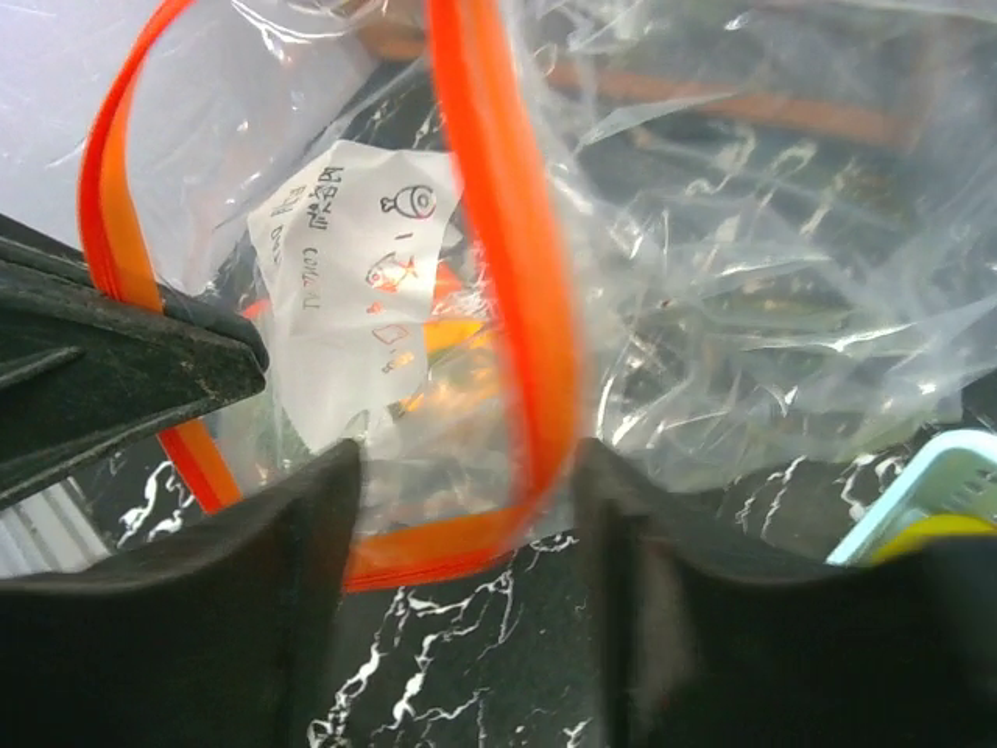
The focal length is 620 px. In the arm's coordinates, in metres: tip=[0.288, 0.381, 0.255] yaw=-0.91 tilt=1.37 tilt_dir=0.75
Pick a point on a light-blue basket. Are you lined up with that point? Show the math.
Light-blue basket: pixel (951, 479)
Where the gripper would land, going straight down: (644, 585)
Gap right in the image ≈ 0.146 m
Gap up in the image ≈ 0.025 m
Image right, in the arm's axes = (cos(yaw), sin(yaw)) = (cos(-0.91), sin(-0.91)) = (0.614, -0.790)
Image up, in the arm's axes = (-sin(yaw), cos(yaw)) = (0.790, 0.614)
Move = gap right × image right + gap up × image up = 0.146 × (0.614, -0.790) + 0.025 × (0.790, 0.614) = (0.109, -0.100) m
New position = tip + move = (0.288, 0.381) + (0.109, -0.100) = (0.397, 0.281) m
Distance to move = √(0.109² + (-0.100)²) = 0.148 m
Lined up (within 0.02 m)? 0.148 ≥ 0.02, so no
